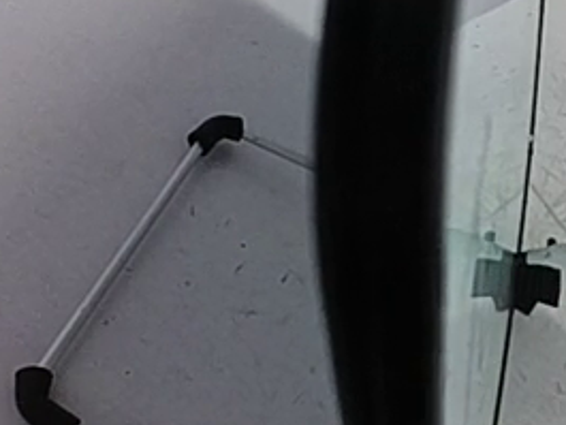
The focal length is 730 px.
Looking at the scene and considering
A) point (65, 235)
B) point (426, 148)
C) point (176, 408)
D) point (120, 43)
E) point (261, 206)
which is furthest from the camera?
point (120, 43)

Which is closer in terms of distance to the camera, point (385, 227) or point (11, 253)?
point (385, 227)

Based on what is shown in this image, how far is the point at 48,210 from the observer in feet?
0.854

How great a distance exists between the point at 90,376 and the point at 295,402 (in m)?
0.071

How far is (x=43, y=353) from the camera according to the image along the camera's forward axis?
225mm

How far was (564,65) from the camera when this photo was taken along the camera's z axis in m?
0.509

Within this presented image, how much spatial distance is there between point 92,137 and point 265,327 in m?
0.105

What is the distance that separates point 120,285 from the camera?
252 millimetres

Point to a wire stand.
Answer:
(152, 221)

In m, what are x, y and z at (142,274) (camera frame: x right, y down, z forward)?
(-0.051, 0.022, 0.259)

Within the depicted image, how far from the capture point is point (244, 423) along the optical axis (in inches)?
9.28

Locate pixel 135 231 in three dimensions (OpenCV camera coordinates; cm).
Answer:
(-5.5, 0.7, 26.9)

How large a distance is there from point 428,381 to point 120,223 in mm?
229

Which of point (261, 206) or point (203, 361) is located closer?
point (203, 361)

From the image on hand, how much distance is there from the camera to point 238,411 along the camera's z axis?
238 millimetres

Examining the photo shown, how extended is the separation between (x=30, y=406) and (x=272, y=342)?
9.2cm

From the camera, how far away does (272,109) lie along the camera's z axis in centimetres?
34.4

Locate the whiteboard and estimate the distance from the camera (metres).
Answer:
[400,163], 0.044 metres

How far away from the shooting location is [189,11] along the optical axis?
36.8cm
